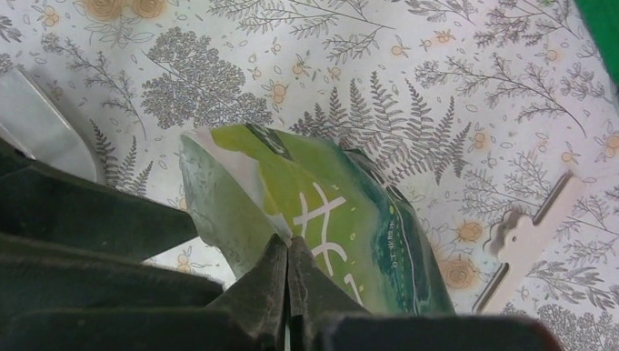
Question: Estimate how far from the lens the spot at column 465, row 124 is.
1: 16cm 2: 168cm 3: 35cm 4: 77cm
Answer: 3

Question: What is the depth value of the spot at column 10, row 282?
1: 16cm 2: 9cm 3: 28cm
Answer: 2

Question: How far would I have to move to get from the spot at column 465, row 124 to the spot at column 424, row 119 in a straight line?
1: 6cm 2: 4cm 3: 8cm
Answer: 2

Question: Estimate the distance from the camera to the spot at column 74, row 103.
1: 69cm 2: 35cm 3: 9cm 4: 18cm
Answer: 2

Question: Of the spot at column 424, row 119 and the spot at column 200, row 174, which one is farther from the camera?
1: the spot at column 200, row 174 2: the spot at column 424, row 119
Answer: 2

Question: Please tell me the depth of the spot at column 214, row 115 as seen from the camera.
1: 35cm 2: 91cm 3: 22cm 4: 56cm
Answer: 1

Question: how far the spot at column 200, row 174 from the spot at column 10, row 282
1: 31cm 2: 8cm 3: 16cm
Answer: 2

